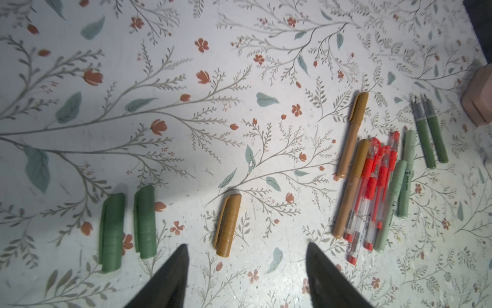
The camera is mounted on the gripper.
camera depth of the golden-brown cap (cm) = 17.0
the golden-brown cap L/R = left
